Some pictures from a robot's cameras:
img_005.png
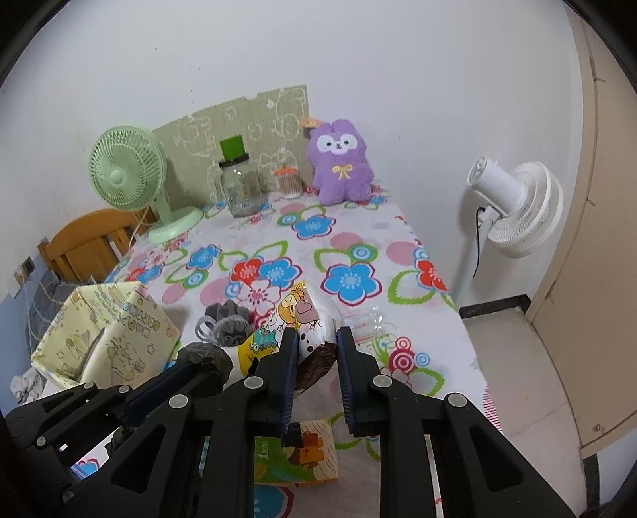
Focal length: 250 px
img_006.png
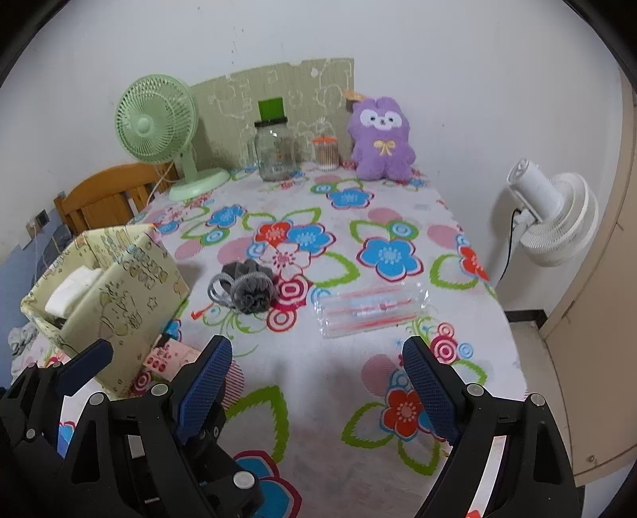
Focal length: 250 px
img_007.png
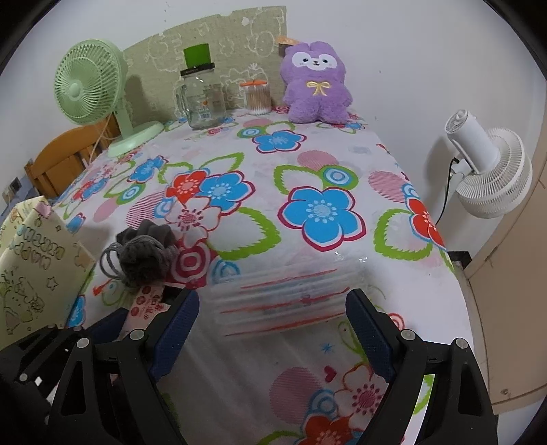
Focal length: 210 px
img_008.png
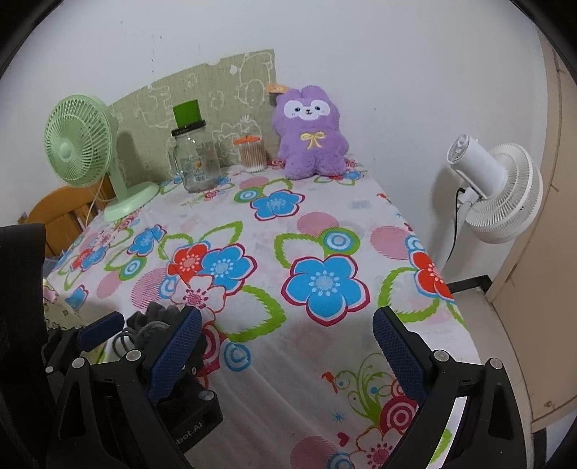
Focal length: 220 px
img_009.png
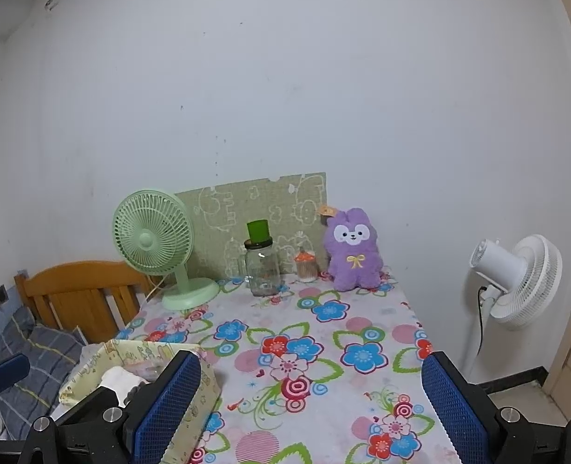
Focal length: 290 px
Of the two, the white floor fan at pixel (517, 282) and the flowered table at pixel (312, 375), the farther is the white floor fan.
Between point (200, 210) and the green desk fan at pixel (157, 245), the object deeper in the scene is point (200, 210).
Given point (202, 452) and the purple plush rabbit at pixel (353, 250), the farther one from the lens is the purple plush rabbit at pixel (353, 250).
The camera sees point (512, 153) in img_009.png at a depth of 26.6 in.
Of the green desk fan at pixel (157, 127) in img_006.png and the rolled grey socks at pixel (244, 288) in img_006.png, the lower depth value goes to the rolled grey socks.
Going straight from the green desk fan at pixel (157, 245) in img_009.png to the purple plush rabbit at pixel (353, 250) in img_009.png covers 18.5 in.
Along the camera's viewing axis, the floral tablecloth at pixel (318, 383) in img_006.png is 7.1 in out.
